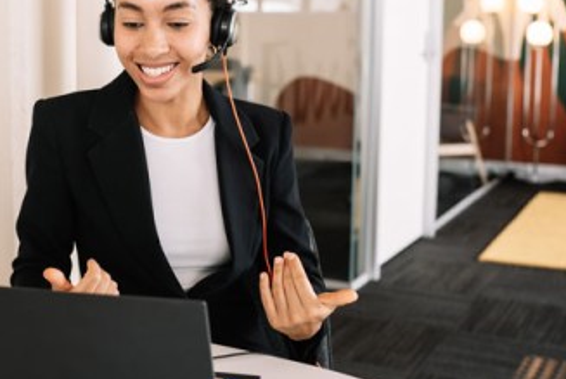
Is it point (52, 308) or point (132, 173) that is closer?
point (52, 308)

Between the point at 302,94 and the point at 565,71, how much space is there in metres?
3.95

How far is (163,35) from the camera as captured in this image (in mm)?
1934

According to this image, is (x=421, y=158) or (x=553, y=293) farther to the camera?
(x=421, y=158)

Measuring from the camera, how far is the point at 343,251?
5.00 meters

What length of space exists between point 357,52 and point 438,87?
4.52 ft

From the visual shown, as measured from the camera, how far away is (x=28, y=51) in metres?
2.41

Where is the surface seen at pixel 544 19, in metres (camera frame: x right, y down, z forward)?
(2.00, -1.30, 8.06)

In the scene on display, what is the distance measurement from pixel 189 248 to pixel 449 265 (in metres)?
3.68

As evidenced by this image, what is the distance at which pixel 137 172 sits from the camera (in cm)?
191

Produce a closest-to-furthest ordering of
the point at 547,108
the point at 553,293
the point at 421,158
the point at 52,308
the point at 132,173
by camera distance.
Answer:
the point at 52,308 → the point at 132,173 → the point at 553,293 → the point at 421,158 → the point at 547,108

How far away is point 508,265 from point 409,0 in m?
1.48

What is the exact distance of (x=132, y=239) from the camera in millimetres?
1906

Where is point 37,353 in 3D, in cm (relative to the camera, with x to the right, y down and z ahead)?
(-28, 18, 114)

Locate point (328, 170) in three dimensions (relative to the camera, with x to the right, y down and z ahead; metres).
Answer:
(0.21, -0.09, 4.94)

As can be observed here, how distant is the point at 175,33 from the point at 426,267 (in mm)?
3669

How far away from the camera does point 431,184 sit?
612 centimetres

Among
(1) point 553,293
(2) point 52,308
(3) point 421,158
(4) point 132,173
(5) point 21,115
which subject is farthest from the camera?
(3) point 421,158

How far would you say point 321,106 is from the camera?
485 centimetres

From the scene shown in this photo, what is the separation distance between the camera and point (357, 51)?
4853mm

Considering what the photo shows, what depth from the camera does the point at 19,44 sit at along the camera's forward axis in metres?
2.38

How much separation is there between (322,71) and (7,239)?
8.58 feet

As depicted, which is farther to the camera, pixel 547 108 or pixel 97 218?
pixel 547 108
